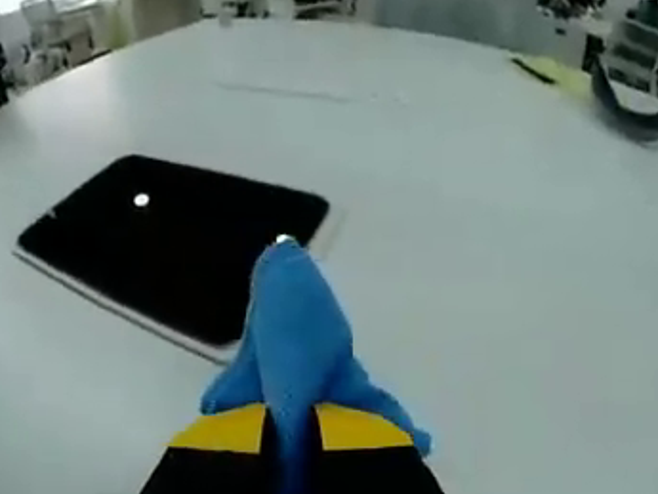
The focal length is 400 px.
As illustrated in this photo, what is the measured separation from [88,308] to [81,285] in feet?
0.07

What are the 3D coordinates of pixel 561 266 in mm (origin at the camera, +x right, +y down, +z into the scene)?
(184, 17, 279)

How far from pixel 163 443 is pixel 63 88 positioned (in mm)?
726

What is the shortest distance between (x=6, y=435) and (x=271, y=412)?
176 mm

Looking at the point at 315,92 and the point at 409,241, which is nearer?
the point at 409,241

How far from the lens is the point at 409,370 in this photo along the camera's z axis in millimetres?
212

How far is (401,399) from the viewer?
198 mm

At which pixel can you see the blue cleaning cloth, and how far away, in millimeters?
(290, 342), 123 millimeters

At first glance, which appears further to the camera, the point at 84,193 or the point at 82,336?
the point at 84,193

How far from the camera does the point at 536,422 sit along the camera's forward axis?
0.18 metres

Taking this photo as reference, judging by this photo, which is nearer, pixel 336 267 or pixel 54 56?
pixel 336 267

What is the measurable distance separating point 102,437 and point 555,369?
10.17 inches

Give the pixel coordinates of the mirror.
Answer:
[168, 241]

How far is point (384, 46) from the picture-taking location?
0.78 metres

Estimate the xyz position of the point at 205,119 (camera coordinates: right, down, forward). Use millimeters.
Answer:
(-148, -156, 454)

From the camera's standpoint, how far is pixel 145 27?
319.2 cm

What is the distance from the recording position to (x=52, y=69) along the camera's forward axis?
10.407ft

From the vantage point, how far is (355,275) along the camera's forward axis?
0.27m

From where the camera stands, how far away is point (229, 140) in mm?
412
